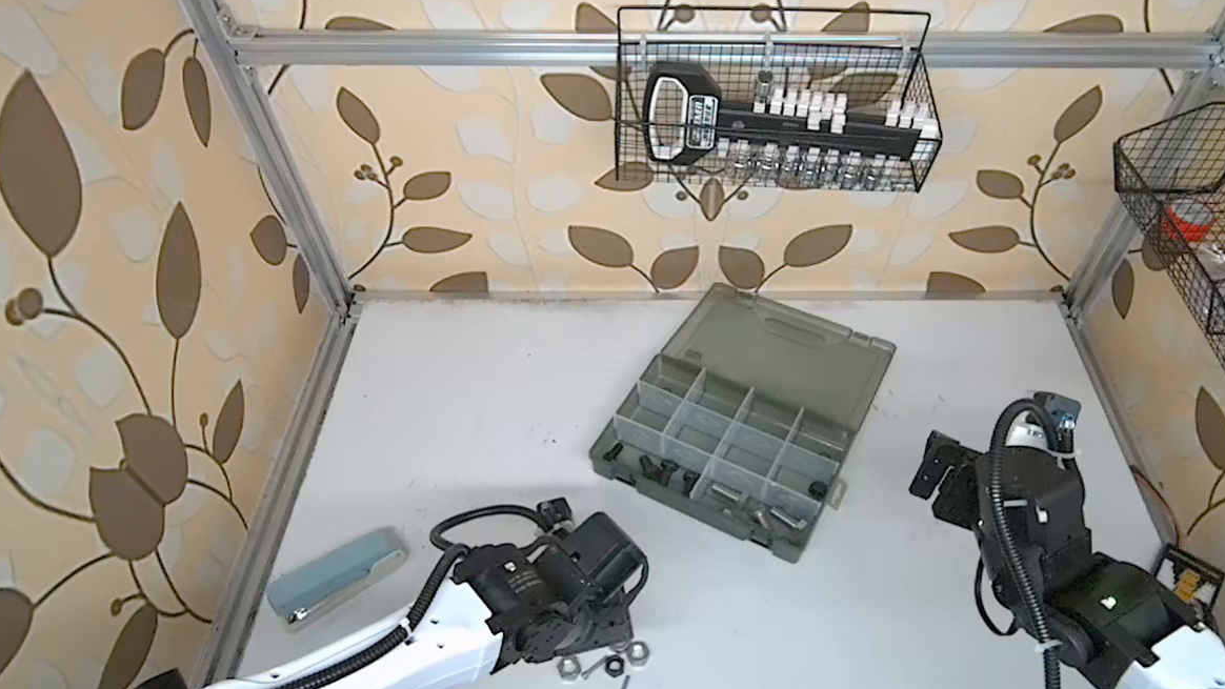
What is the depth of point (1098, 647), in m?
0.525
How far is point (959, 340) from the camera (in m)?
1.176
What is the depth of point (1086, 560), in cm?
58.1
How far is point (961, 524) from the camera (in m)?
0.704
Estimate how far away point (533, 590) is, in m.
0.574
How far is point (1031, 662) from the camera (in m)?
0.537
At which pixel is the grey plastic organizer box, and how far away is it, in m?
(744, 417), 1.069 m
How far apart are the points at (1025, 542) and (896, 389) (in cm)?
55.6
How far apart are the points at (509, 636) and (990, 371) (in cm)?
85.5
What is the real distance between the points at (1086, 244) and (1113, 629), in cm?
82.5
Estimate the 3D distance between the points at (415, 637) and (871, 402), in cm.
73.5
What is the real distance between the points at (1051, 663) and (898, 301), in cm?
77.4
